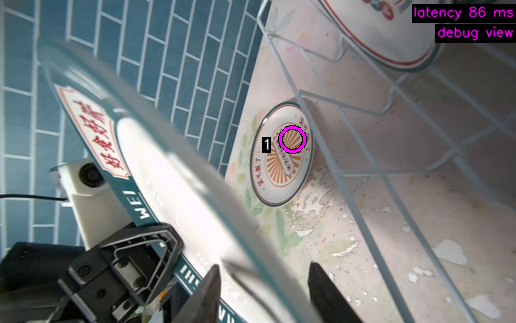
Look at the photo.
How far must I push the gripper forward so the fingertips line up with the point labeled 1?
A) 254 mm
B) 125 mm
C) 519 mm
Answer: A
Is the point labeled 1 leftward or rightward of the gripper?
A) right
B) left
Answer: A
